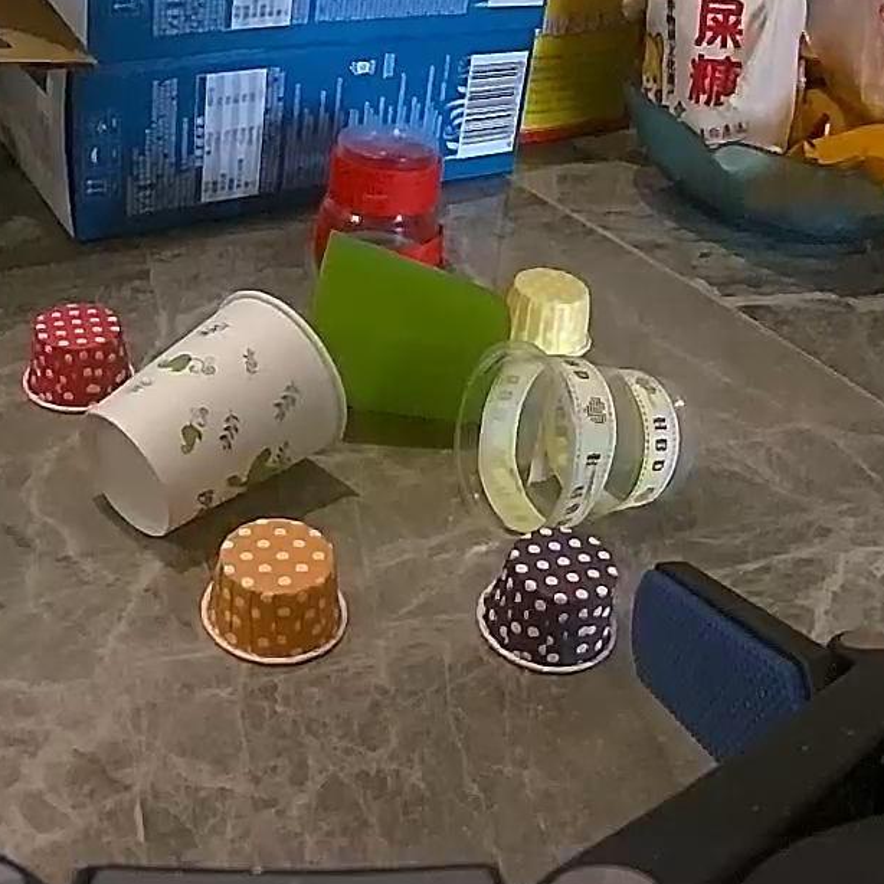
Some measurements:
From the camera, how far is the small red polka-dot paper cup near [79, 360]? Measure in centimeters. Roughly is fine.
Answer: 43 centimeters from the camera.
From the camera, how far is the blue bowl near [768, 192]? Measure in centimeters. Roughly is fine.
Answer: 58 centimeters from the camera.
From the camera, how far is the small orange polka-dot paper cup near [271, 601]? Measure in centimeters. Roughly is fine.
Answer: 32 centimeters from the camera.
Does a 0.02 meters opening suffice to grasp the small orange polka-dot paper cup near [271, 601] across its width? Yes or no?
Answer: no
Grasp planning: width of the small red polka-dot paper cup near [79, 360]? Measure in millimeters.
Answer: Something like 41 millimeters.
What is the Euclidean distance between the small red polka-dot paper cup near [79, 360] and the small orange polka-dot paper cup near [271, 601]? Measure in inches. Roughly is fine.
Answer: About 6 inches.
